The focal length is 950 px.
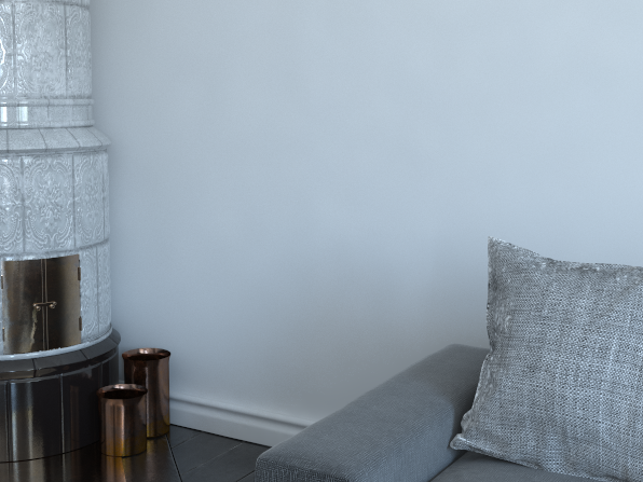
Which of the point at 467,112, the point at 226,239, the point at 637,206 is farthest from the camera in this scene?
the point at 226,239

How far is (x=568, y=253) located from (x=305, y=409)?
1030 mm

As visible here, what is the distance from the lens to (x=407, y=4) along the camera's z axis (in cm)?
284

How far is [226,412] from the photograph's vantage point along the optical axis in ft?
11.0

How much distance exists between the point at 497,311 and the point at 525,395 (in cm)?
23

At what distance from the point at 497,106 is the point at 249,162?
0.87 metres

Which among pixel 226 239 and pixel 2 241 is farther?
pixel 226 239

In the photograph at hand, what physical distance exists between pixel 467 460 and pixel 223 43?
1.66 m

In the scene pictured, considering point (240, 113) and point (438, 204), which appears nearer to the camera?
point (438, 204)

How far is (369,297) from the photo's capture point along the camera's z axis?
9.97 feet

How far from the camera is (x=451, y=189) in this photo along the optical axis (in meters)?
2.86

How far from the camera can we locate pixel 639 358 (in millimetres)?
2019

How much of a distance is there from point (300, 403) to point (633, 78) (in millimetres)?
1475

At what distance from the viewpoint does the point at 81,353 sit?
3194 mm

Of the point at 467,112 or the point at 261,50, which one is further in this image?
the point at 261,50

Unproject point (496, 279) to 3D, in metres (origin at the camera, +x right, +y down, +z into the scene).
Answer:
(0.41, 0.09, 2.27)

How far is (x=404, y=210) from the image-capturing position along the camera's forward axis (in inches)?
116

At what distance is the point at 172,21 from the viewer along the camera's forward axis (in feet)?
10.7

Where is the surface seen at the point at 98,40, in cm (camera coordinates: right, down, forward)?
(-83, -75, 345)

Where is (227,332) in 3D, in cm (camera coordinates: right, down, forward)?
(-33, 32, 333)

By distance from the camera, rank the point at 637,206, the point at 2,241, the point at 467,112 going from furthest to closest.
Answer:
the point at 2,241 → the point at 467,112 → the point at 637,206

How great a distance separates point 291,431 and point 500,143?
1195mm

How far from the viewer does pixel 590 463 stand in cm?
203
